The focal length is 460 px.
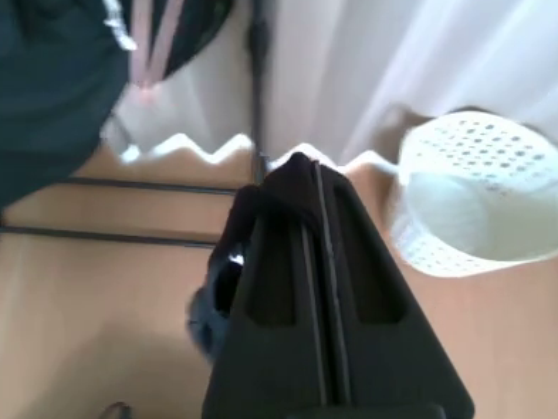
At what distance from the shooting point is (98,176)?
1385 millimetres

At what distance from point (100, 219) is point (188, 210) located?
0.840ft

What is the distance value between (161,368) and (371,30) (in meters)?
0.969

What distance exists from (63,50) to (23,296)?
939 millimetres

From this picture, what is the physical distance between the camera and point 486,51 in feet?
2.867

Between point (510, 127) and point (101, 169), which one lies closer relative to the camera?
point (510, 127)

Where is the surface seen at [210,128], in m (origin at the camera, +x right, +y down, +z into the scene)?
(-0.182, -0.217, 1.236)

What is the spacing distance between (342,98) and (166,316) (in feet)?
2.426

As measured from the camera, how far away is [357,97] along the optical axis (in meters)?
1.069

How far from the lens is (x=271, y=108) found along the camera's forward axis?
1092 millimetres

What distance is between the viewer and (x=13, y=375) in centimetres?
120.2

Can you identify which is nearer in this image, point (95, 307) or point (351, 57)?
point (351, 57)

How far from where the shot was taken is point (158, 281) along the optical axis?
1.299m

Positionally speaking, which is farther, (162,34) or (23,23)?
(162,34)

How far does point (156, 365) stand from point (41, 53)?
3.016 feet

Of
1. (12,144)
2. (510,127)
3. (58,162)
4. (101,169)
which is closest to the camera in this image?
(12,144)

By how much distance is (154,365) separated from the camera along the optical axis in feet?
4.040

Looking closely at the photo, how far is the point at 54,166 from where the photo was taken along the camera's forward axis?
690mm

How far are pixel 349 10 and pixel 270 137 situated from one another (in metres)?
0.430

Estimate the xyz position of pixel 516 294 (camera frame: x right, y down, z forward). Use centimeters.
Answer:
(67.8, 24.3, 133.9)

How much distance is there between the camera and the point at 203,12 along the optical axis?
26.70 inches

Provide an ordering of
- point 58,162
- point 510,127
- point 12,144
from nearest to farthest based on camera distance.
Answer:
point 12,144, point 58,162, point 510,127

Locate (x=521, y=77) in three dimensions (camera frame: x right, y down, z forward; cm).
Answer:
(51.4, -28.0, 98.0)
